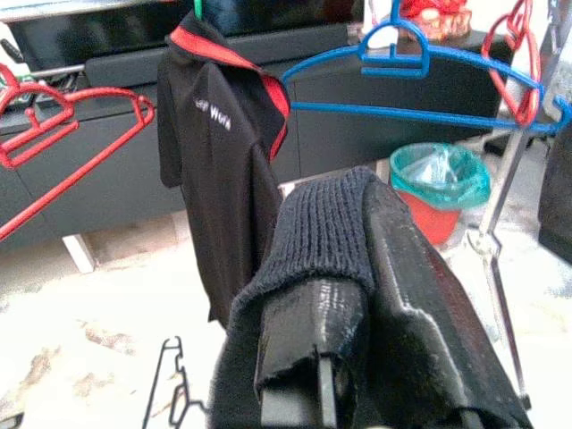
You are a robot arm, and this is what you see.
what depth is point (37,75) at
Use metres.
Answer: Maybe 1.000 m.
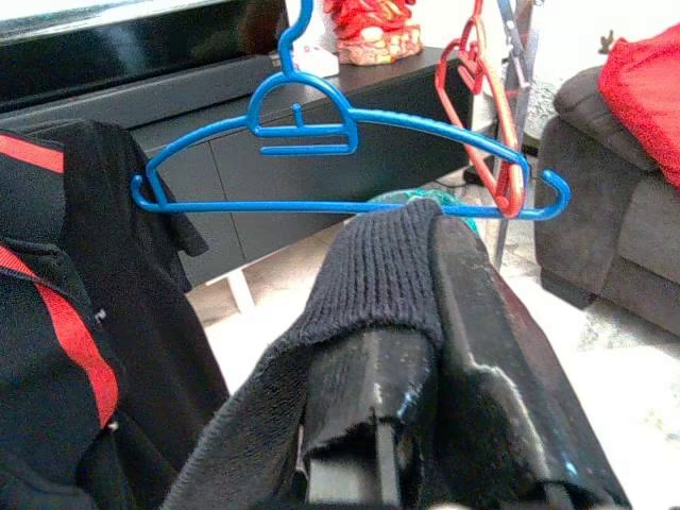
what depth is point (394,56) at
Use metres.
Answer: Maybe 1.167 m.
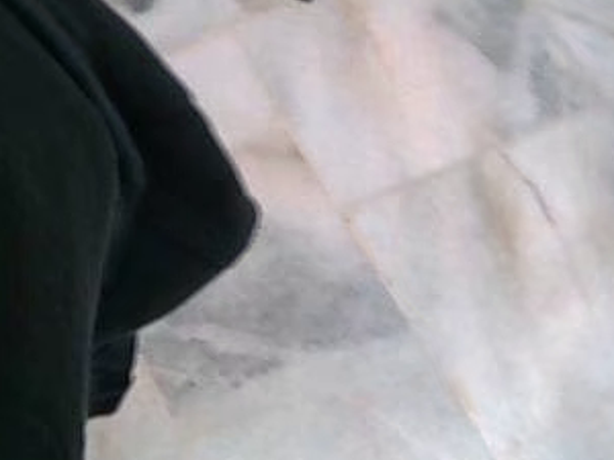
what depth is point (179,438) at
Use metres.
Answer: Maybe 0.746 m.
